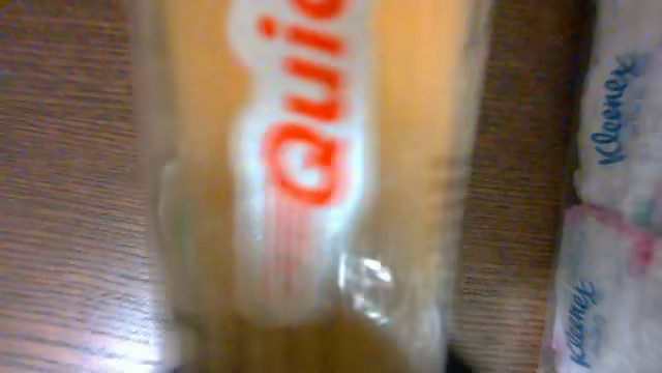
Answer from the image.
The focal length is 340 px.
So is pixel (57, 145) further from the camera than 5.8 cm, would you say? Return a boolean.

True

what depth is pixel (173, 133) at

9.6 cm

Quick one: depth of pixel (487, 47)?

8.9 cm

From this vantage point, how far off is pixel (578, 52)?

8.9 cm

